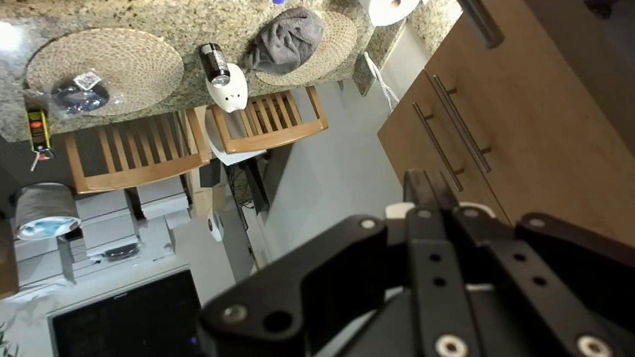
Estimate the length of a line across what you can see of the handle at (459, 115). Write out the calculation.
Real span ≈ 19.9 cm
Edges: (435, 75), (491, 169)
Apparent span = √((491 - 435)² + (169 - 75)²) = 109 px
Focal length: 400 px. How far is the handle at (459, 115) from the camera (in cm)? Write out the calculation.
Depth = focal length × real span / apparent span = 400 × 19.9 / 109 = 73.0 cm
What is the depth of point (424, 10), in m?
1.184
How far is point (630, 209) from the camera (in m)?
0.524
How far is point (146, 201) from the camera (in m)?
3.763
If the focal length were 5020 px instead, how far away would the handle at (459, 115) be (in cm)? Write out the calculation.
Depth = focal length × real span / apparent span = 5020 × 19.9 / 109 = 916.5 cm
